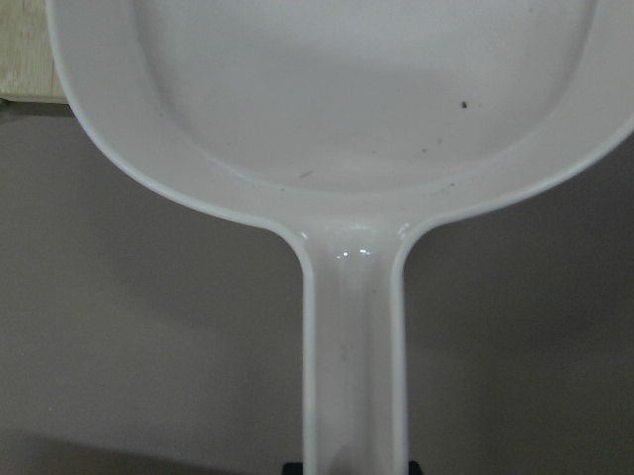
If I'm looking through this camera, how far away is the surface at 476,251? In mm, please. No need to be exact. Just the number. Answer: 247
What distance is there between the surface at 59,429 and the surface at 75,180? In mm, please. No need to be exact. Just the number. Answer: 157
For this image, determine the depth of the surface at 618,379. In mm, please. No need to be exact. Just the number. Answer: 239
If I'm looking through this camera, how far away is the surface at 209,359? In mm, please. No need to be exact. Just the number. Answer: 273
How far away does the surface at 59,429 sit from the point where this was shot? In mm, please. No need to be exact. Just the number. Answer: 290
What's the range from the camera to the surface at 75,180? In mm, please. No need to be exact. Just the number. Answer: 281
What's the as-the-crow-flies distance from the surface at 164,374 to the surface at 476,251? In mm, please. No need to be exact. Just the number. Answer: 195
